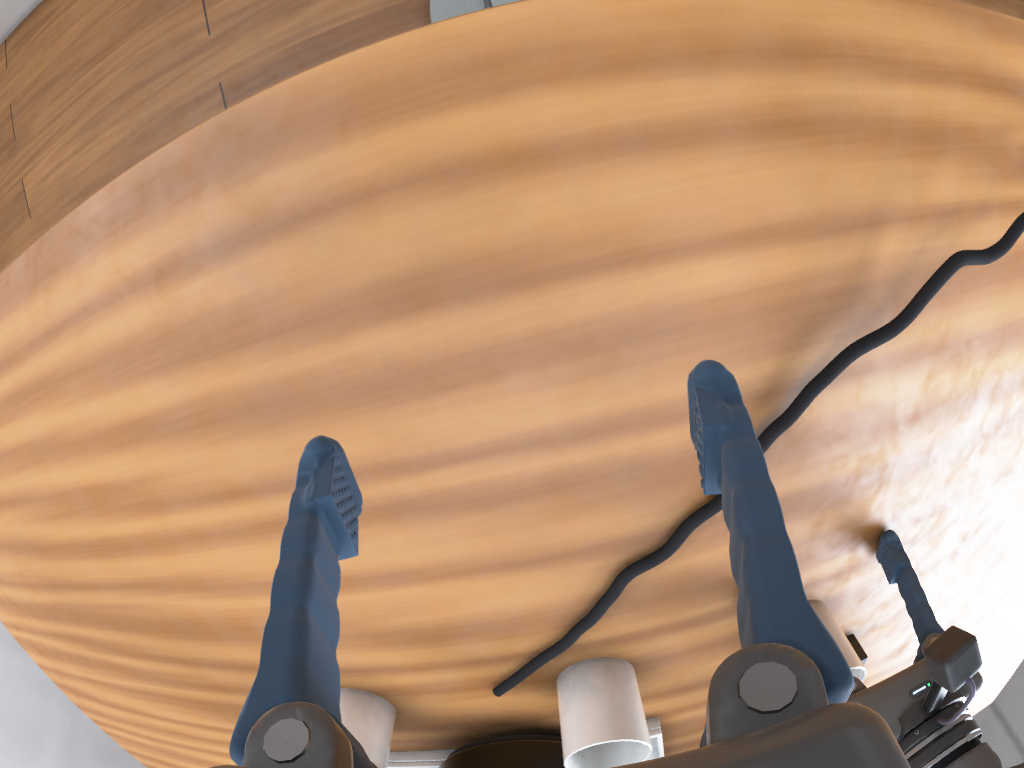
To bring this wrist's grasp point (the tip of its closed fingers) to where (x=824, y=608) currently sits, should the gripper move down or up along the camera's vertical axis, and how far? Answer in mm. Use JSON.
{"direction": "down", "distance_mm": 178}

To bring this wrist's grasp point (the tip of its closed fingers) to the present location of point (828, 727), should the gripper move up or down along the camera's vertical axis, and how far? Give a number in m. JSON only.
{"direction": "down", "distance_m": 0.021}

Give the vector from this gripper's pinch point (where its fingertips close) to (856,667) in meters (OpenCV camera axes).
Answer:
(0.269, 0.203, 0.101)

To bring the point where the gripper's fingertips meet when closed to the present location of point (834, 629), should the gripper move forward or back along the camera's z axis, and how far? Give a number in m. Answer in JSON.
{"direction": "forward", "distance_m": 0.141}

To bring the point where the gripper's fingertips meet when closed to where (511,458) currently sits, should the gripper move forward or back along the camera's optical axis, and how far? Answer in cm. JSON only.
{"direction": "forward", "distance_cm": 11.5}

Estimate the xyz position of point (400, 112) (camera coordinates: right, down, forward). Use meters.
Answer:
(-0.056, -0.136, 0.218)

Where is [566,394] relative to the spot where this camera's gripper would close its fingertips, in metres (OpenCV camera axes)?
(0.029, -0.014, 0.100)

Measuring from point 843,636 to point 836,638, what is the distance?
13 mm

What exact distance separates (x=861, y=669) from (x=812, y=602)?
3.12 inches

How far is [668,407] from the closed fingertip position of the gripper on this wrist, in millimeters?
137

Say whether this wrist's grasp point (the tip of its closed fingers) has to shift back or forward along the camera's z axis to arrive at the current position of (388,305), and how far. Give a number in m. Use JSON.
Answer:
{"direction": "forward", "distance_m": 0.079}

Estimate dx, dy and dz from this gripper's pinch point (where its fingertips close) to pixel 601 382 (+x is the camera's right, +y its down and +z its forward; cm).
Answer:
(4.8, -2.0, 9.7)

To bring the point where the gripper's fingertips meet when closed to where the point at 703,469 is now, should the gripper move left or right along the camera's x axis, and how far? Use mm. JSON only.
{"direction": "right", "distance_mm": 55}

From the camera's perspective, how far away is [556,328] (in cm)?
26.1

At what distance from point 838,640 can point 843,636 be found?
13 mm

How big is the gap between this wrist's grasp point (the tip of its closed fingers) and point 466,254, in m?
0.113

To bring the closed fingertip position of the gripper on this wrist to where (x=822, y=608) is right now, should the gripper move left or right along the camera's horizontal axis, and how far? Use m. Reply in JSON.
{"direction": "right", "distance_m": 0.270}

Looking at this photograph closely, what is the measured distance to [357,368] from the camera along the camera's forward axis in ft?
0.880

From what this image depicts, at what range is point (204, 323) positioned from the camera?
0.840 ft

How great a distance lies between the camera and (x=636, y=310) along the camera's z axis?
0.258 m
